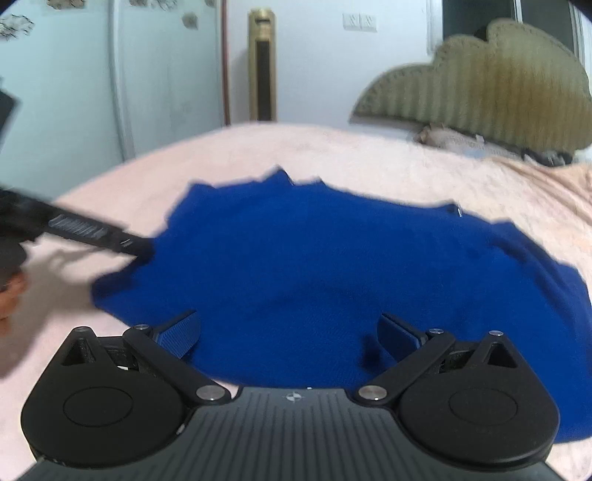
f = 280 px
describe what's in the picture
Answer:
A blue piece of clothing is spread on a pale pink bed, with black gripper jaws in front and another dark device at the left.
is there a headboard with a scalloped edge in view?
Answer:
Yes, there's a scalloped headboard in the background.
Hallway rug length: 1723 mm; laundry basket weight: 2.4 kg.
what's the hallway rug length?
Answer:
The hallway rug is 1723 mm long.
How much distance separates the camera from the spot at (356, 258) (cm)? Round it. Number only.
Answer:
23
What margin of depth does the pink bed cover at (370, 155) have over the spot at (474, 277) (cm)? Round it. Number only.
Answer:
33
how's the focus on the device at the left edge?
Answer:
Blurry, out of focus.
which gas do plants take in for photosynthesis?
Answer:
Plants take in carbon dioxide.
